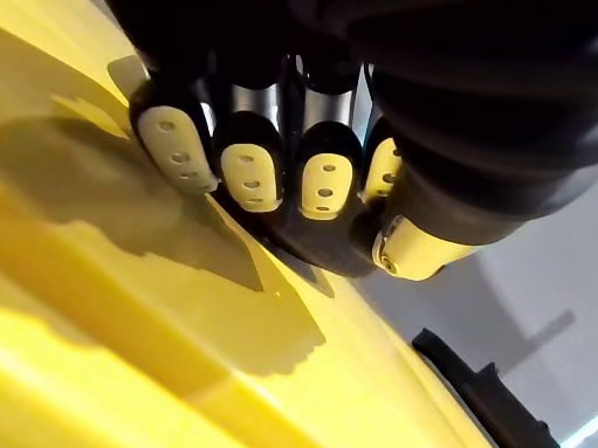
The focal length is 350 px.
<question>Estimate the distance from the camera to the spot at pixel (x=241, y=344). (in millimeters)</question>
<answer>It's about 83 mm away.</answer>
<question>Is the spot at pixel (x=315, y=83) more remote from the camera than the spot at pixel (x=176, y=346)?</question>
<answer>Yep</answer>
<question>Report the depth value at the spot at pixel (x=314, y=214). (in millimeters)</question>
<answer>That's 123 mm.</answer>
<question>Depth of the spot at pixel (x=372, y=228) from the viewer, in millimeters?</question>
<answer>The spot at pixel (x=372, y=228) sits about 116 mm away.</answer>
<question>Figure out whether the spot at pixel (x=371, y=249) or the spot at pixel (x=190, y=330) is nearer the camera.</question>
<answer>The spot at pixel (x=190, y=330) sits closer.</answer>
<question>how far between the spot at pixel (x=315, y=83) and the spot at pixel (x=371, y=249)
(in millimeters)</question>
<answer>It comes to 55 mm.</answer>
